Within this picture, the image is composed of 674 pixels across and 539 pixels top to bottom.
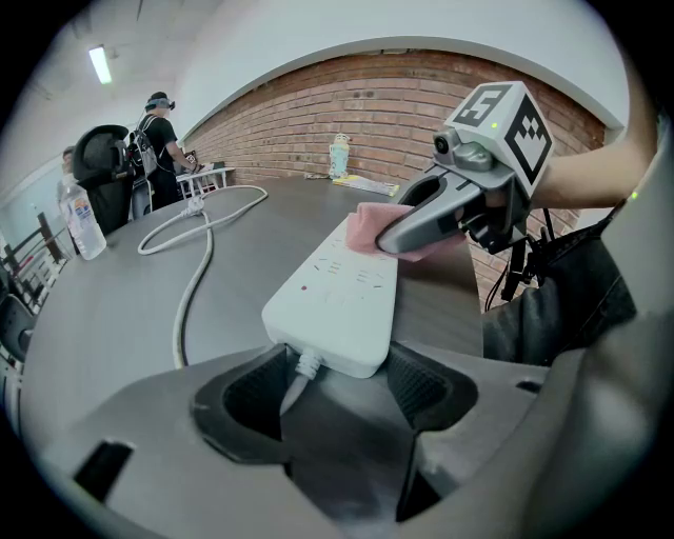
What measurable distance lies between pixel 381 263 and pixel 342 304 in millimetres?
68

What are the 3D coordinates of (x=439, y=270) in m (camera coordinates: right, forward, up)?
(0.150, 0.209, -0.004)

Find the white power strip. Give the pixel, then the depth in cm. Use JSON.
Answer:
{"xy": [335, 301], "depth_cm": 10.0}

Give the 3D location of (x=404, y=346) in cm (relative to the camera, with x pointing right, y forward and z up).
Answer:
(3.6, 7.7, -4.3)

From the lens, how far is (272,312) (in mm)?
103

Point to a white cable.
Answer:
(199, 262)

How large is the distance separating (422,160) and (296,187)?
561mm

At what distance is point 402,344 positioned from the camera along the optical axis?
0.261 ft

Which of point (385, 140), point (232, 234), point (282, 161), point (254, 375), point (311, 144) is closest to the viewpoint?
point (254, 375)

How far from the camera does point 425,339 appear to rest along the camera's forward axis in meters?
0.122

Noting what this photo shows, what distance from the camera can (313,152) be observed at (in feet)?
2.804

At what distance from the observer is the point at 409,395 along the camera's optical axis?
61 millimetres

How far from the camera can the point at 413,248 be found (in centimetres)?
14.7

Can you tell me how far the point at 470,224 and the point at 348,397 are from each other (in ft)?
0.647

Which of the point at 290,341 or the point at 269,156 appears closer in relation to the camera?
the point at 290,341

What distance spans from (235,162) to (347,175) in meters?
1.480

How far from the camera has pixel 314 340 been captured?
8.6cm

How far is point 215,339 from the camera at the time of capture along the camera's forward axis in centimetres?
10.1

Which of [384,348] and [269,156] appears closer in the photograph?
[384,348]
